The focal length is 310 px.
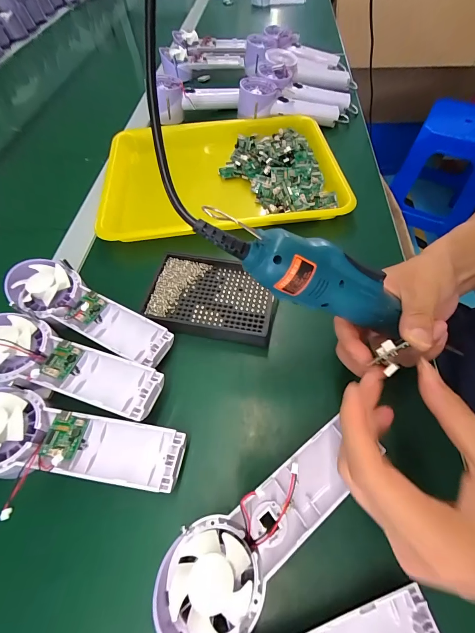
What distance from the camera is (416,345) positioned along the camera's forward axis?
0.640 feet

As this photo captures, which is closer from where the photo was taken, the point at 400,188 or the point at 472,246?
the point at 472,246

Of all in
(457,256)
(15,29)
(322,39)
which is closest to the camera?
(457,256)

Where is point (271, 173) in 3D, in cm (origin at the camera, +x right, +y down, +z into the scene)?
(4.9, -20.4, 41.5)

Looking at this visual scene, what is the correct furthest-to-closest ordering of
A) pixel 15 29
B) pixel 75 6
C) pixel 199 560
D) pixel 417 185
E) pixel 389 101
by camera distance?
1. pixel 417 185
2. pixel 389 101
3. pixel 75 6
4. pixel 15 29
5. pixel 199 560

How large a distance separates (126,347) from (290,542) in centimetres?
21.2

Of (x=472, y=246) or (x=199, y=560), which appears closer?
(x=199, y=560)

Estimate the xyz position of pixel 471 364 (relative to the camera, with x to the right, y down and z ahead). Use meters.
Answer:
(0.260, 0.051, 0.332)

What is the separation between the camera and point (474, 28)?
939mm

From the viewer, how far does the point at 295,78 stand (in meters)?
0.52

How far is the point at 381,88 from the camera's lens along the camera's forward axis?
43.33 inches

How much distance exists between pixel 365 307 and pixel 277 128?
0.43 m

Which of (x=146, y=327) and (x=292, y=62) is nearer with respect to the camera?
(x=146, y=327)

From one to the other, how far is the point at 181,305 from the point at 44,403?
0.476ft

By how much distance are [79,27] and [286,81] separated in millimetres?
905

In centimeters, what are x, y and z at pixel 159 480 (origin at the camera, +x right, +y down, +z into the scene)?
(-5.7, 12.0, 24.6)

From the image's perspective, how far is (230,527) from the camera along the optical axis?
22.6 cm

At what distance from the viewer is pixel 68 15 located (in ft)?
2.89

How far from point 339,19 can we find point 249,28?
0.970ft

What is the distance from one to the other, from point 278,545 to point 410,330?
0.560 ft

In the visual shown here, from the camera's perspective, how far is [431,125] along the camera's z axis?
37.91 inches

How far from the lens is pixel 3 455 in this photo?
0.26m

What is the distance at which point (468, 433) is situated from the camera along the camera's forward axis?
0.17m
